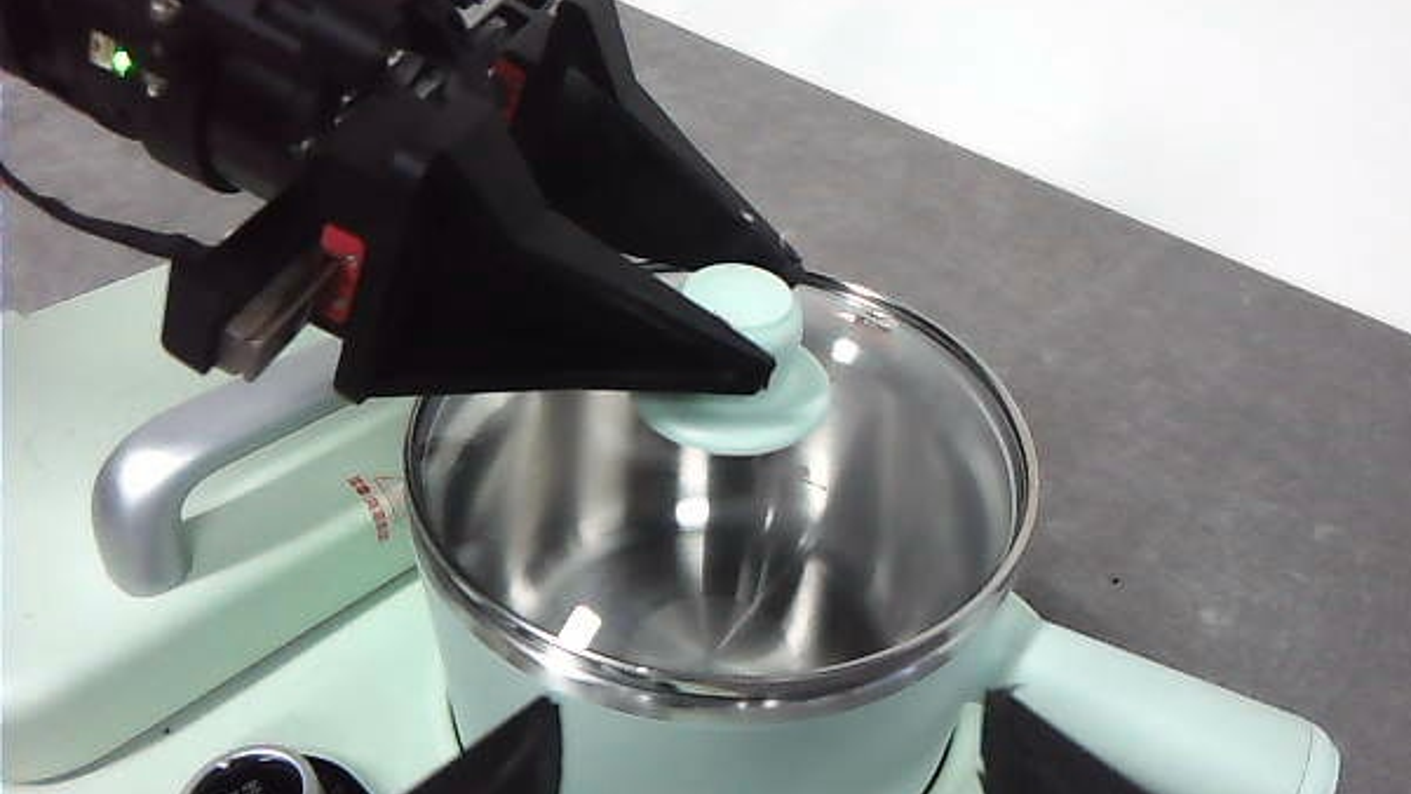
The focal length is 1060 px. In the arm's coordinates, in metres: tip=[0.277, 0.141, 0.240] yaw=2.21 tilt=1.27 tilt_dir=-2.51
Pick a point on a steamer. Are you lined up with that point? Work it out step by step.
Steamer: pixel (731, 788)
Spot straight below the gripper: below the image
Offset right in the image ≈ -0.003 m
Offset up in the image ≈ 0.066 m
Image right, in the arm's axes = (cos(yaw), sin(yaw)) = (cos(2.21), sin(2.21)) = (-0.597, 0.803)
Image up, in the arm's axes = (-sin(yaw), cos(yaw)) = (-0.803, -0.597)
Move = offset right · image right + offset up · image up = -0.003 · (-0.597, 0.803) + 0.066 · (-0.803, -0.597) = (-0.051, -0.042) m
Target = tip + move = (0.277, 0.141) + (-0.051, -0.042) = (0.226, 0.099) m
Distance to move = √((-0.051)² + (-0.042)²) = 0.066 m
Lined up (within 0.02 m)? 0.066 ≥ 0.02, so no
